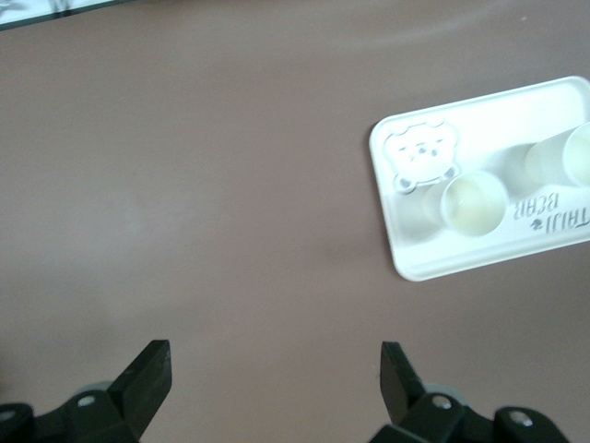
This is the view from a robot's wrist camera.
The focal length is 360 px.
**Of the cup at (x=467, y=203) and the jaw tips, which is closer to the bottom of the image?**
the jaw tips

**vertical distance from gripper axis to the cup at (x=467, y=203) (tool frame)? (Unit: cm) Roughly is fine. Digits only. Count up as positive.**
6

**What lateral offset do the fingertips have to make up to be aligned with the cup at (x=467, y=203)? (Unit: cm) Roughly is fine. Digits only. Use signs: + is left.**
-24

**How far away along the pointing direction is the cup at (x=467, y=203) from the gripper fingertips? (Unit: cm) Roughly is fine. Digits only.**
33

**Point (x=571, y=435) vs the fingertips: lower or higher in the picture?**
lower

